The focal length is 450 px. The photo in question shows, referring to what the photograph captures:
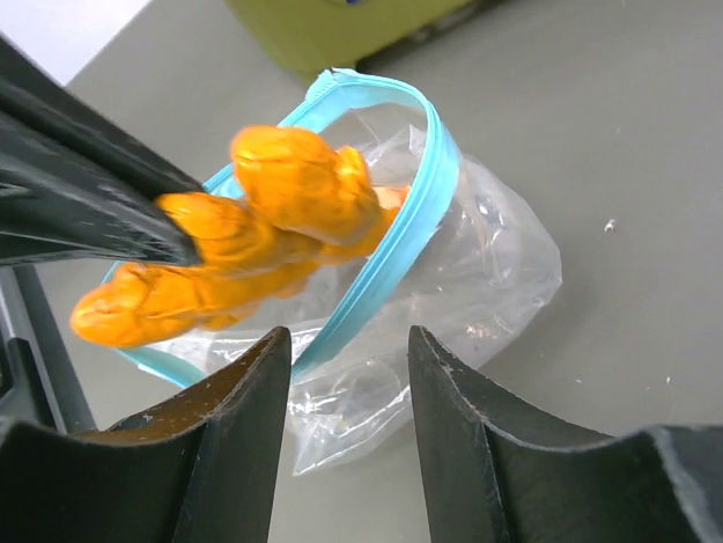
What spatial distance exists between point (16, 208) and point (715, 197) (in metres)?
0.270

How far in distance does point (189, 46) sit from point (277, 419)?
469mm

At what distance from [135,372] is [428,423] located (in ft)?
0.878

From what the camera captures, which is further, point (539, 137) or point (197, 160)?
point (197, 160)

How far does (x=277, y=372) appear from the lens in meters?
0.117

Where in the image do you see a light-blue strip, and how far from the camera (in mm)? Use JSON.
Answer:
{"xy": [398, 242], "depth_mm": 124}

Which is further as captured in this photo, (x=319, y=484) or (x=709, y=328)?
(x=319, y=484)

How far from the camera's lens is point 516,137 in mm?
268

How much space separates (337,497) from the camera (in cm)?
22.4

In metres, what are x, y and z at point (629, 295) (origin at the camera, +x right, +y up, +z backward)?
(0.125, -0.011, -0.210)

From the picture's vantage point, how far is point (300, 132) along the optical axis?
10.4 centimetres

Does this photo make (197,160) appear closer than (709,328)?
No

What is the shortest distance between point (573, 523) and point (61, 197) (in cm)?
10.8

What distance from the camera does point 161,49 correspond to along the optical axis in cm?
48.9

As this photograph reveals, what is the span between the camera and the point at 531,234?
0.748 feet

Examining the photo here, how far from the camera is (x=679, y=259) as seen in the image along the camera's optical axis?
208 millimetres

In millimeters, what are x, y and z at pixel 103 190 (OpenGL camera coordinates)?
(-56, 18, -98)

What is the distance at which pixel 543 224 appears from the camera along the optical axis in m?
0.240
